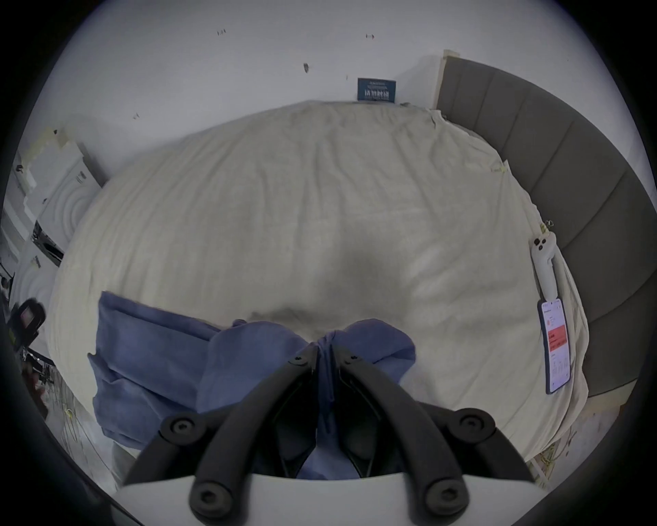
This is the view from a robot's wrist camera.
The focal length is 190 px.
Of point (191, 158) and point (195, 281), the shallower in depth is point (195, 281).
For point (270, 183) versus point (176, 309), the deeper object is point (270, 183).
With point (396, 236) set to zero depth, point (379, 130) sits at 17.7 cm.
